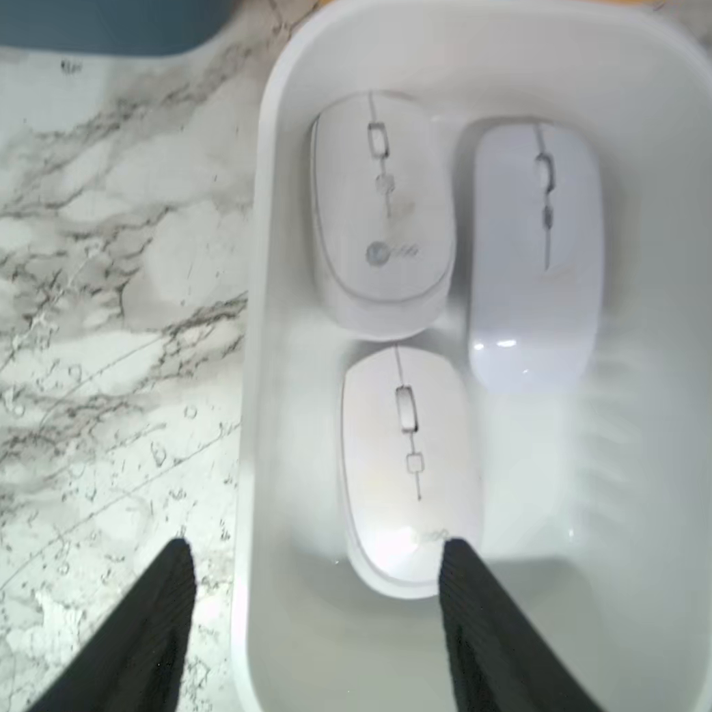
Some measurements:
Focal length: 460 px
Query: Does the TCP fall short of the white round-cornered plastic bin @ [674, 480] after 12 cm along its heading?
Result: No
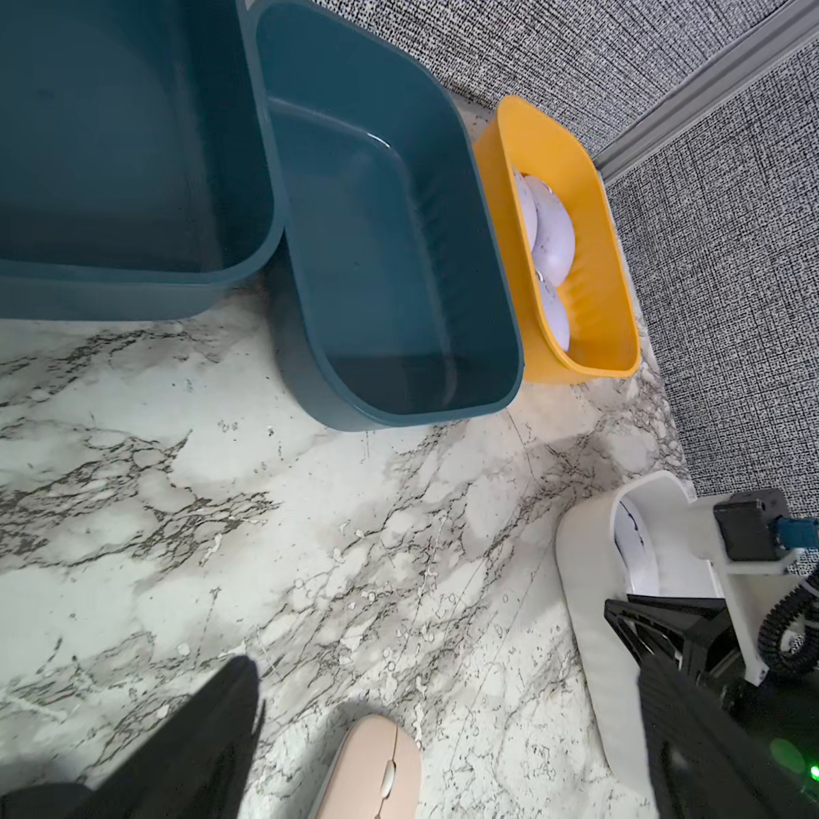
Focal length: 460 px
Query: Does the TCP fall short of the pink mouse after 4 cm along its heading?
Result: Yes
